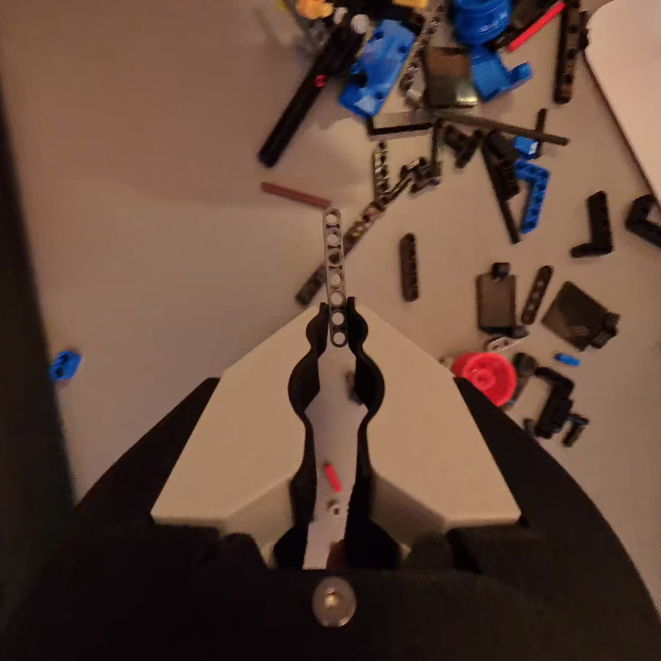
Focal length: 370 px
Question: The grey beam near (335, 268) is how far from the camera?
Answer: About 15.2 cm.

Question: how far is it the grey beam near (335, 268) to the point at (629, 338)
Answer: About 20.8 cm.

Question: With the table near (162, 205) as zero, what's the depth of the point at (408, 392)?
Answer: About -12.1 cm.

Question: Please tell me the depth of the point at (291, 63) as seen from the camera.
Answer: About 22.3 cm.

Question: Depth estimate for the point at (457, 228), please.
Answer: About 22.8 cm.

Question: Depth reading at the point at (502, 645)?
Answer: About 4.4 cm.

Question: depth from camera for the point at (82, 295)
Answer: About 20.3 cm.

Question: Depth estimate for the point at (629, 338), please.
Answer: About 23.4 cm.

